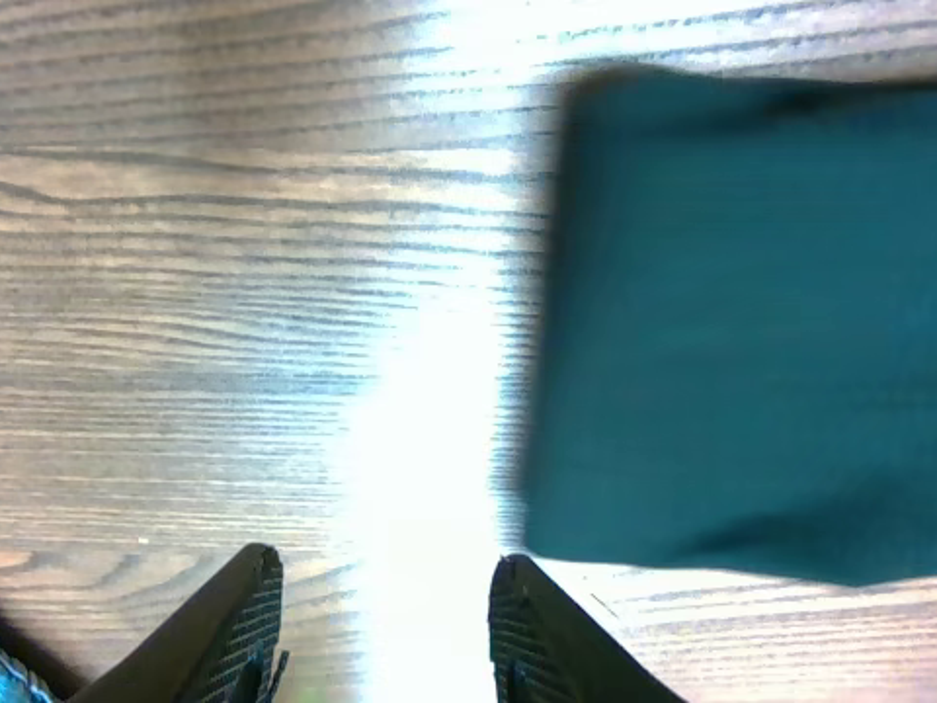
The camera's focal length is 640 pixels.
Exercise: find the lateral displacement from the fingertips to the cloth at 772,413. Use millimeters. 130 millimeters right
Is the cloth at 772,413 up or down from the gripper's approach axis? down
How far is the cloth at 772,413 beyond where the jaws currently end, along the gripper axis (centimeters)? 11 centimeters
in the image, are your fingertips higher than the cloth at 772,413 no
